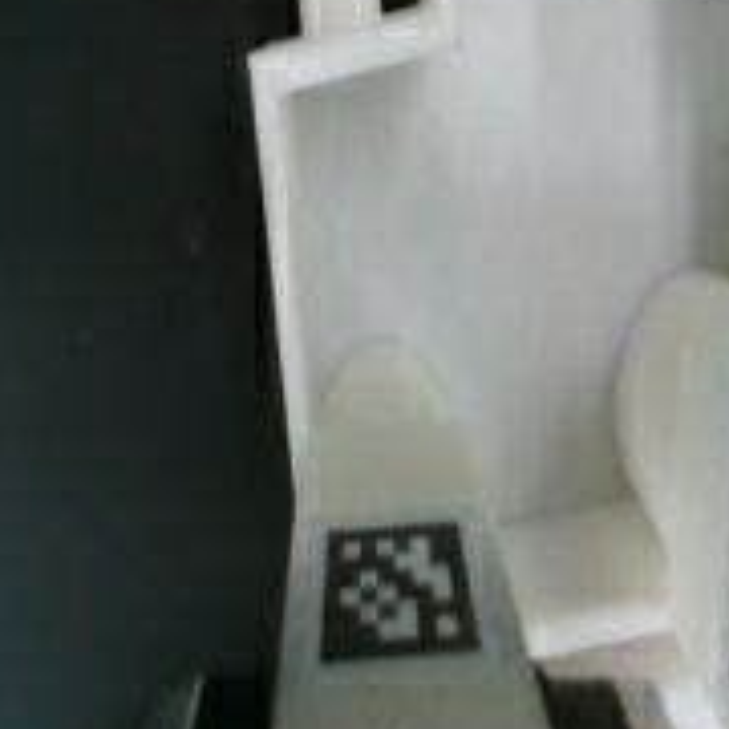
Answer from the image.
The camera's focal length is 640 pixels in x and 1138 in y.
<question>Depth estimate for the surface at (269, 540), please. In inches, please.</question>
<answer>6.1 inches</answer>
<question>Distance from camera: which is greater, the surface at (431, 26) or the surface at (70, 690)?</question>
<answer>the surface at (70, 690)</answer>
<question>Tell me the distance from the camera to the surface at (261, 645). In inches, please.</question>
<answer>6.2 inches</answer>
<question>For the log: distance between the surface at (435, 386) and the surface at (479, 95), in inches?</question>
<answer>1.5 inches</answer>
